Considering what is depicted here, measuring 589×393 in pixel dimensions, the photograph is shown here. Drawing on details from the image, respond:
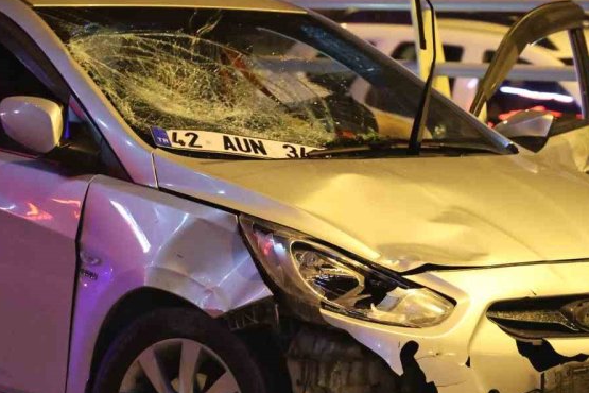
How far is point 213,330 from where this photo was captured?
839cm

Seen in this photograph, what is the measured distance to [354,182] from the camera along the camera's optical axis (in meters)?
8.96

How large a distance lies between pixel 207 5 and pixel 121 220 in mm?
2004

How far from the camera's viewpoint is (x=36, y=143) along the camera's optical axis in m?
9.12

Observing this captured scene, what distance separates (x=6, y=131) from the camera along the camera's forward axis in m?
9.21

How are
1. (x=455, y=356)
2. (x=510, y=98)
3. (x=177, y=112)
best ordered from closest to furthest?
(x=455, y=356), (x=177, y=112), (x=510, y=98)

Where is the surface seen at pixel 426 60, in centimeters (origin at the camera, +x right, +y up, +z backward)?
(50, 52, -1161)

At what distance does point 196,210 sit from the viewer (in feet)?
28.4

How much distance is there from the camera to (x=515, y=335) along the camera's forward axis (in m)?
8.15

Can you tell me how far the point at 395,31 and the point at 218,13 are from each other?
8.25 metres

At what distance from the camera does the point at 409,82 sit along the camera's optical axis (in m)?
11.1

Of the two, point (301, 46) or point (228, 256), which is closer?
point (228, 256)

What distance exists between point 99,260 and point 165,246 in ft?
0.98

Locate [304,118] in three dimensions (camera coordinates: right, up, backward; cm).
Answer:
(3, 26, -1001)

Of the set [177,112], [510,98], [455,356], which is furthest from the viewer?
[510,98]

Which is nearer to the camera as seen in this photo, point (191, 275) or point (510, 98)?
point (191, 275)

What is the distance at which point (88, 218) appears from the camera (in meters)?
8.96

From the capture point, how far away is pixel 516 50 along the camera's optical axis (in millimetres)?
12417

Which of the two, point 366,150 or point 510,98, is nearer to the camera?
point 366,150

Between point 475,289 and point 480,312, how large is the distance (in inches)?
3.7

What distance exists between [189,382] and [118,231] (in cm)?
55

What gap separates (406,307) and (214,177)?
0.92 metres

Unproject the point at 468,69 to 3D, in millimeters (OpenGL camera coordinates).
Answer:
(939, 684, -16513)
